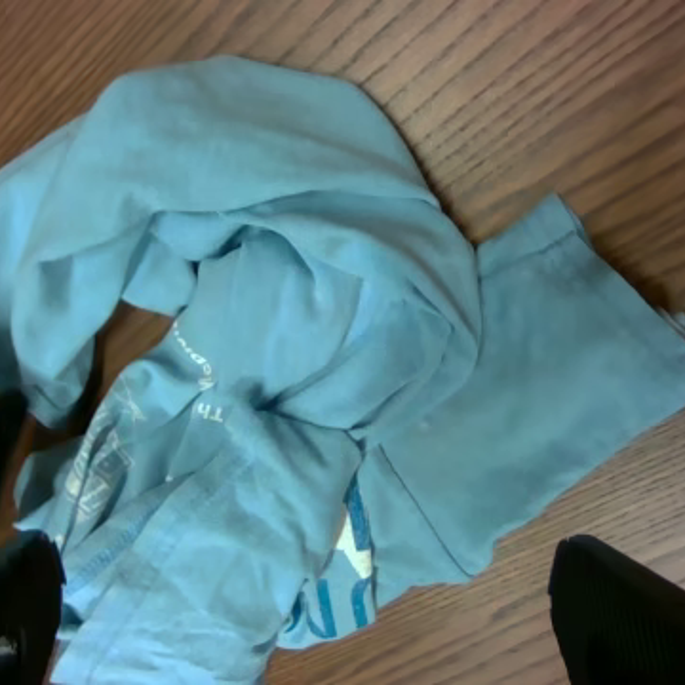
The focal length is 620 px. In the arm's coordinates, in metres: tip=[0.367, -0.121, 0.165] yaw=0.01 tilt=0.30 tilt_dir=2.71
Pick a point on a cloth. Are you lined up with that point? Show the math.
Cloth: pixel (392, 379)
Spot straight below the gripper: (412, 320)
Error right in the image ≈ -0.006 m
Error up in the image ≈ -0.024 m
Image right, in the arm's axes = (cos(yaw), sin(yaw)) = (cos(0.01), sin(0.01)) = (1.000, 0.010)
Image up, in the arm's axes = (-sin(yaw), cos(yaw)) = (-0.010, 1.000)
Move = error right × image right + error up × image up = -0.006 × (1.000, 0.010) + (-0.024) × (-0.010, 1.000) = (-0.006, -0.024) m
Target = tip + move = (0.367, -0.121) + (-0.006, -0.024) = (0.361, -0.145) m
Distance to move = √((-0.006)² + (-0.024)²) = 0.025 m
Lined up (within 0.02 m)? 0.025 ≥ 0.02, so no
